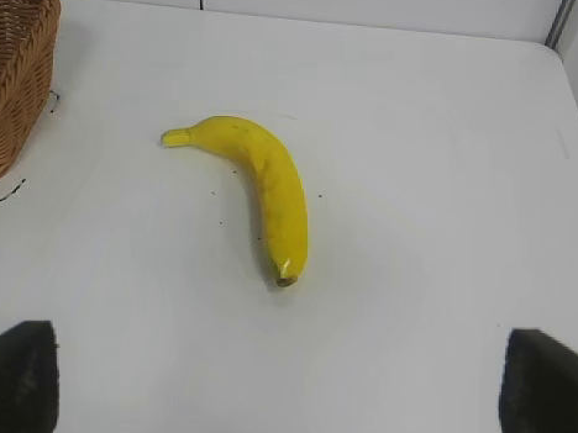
Along the camera's viewing axis, pixel <571, 247> is 49.6 cm out.
The estimated distance from pixel <154, 138> to pixel <110, 126> is 4.5 cm.
Between pixel <154, 138> and pixel <261, 333>, the lens is nearest to pixel <261, 333>.
From the lens, pixel <29, 220> is about 48.7 cm away.
The estimated distance from pixel <29, 220> to pixel <19, 15> is 19.9 cm.
Out of pixel <518, 416> and pixel <110, 126>, the one further from the camera is pixel <110, 126>.
From pixel <571, 247> to pixel <518, 416> it is 41.8 cm.
